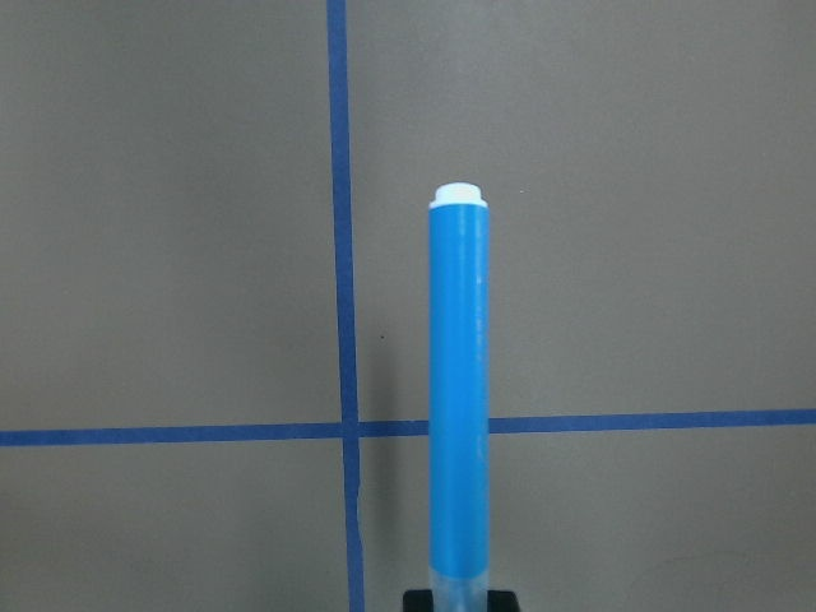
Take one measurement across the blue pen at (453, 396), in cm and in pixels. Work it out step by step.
Physical size ≈ 1.4 cm
Edge pixels: (429, 397), (488, 396)
Size in the image = √((488 - 429)² + (397 - 396)²) = 59 px
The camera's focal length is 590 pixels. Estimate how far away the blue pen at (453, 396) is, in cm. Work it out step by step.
Depth = focal length · physical size / size in the image = 590 · 1.4 / 59 = 14.0 cm
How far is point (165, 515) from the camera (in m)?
0.365
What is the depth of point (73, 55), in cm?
31.7
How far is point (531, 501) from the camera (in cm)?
36.7
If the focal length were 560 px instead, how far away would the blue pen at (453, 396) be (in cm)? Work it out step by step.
Depth = focal length · physical size / size in the image = 560 · 1.4 / 59 = 13.3 cm
